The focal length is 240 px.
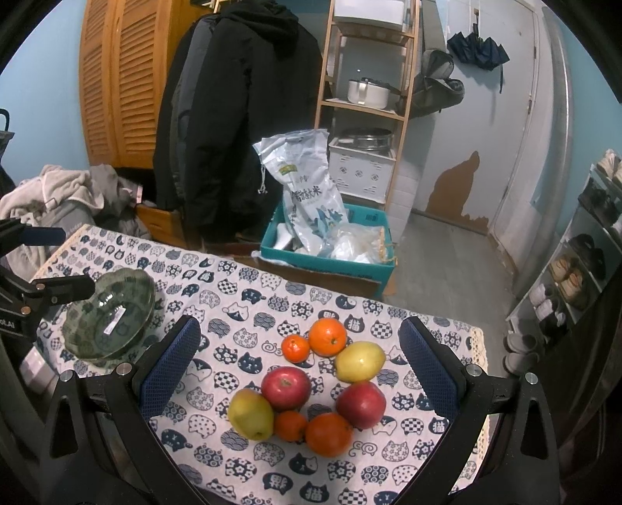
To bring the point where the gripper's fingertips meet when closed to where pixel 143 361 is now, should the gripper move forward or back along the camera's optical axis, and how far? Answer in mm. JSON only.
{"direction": "back", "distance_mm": 61}

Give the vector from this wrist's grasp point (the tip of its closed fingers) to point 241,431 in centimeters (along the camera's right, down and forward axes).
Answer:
(-7.5, 18.9, 10.3)

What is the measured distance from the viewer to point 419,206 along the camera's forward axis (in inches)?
60.86

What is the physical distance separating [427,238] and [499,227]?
687mm

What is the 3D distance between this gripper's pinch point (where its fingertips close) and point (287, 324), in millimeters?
311

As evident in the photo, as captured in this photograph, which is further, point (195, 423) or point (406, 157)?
point (406, 157)

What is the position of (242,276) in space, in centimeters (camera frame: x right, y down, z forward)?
(-11.9, 5.2, 48.1)

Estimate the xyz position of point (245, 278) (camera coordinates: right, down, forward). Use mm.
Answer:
(-112, 55, 480)

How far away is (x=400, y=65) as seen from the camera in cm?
71.0

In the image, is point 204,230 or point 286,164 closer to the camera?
point 286,164

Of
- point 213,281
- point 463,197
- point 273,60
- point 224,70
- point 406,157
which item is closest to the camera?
point 213,281

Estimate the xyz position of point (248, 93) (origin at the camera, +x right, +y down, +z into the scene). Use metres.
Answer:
(-0.145, -0.441, 0.557)

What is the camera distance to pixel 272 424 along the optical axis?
25.1 cm

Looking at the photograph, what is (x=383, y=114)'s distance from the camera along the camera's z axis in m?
0.645

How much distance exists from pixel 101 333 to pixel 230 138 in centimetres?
58.4

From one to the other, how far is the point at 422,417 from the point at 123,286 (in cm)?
66.3

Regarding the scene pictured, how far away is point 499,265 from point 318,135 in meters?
1.450

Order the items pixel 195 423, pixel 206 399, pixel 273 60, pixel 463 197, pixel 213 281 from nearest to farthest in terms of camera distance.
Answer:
1. pixel 195 423
2. pixel 206 399
3. pixel 213 281
4. pixel 273 60
5. pixel 463 197

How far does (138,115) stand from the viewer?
673 millimetres

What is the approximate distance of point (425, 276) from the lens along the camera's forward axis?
42.63 inches

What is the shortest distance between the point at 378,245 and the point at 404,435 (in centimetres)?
42.8

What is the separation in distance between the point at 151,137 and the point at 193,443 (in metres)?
0.966

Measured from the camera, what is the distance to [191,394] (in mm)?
293

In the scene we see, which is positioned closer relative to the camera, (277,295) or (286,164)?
(277,295)

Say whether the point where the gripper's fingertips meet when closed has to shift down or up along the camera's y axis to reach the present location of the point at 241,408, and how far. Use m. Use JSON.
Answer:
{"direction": "down", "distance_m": 0.162}

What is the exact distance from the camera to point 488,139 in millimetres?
1078

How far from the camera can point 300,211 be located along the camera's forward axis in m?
0.649
